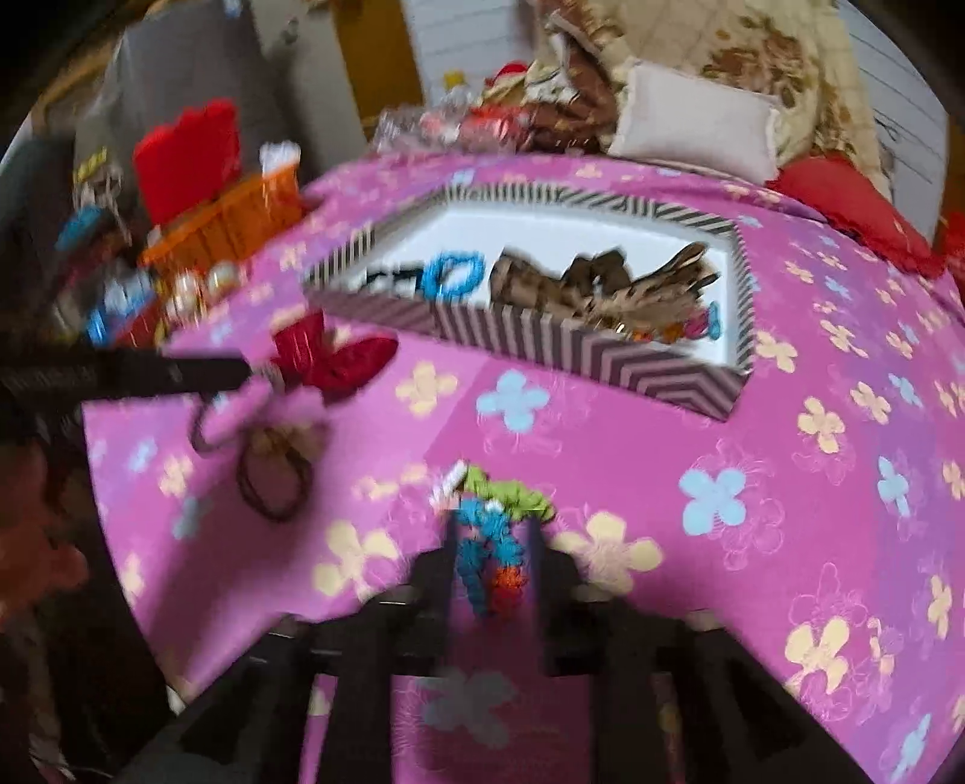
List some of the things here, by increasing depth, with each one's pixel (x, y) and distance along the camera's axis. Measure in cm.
- green scrunchie: [520, 502], 15.2 cm
- blue scrunchie: [715, 327], 19.8 cm
- brown bow scrunchie: [599, 291], 22.5 cm
- blue scrunchie: [432, 287], 26.1 cm
- black hair tie: [414, 273], 28.7 cm
- orange plastic basket: [253, 211], 44.3 cm

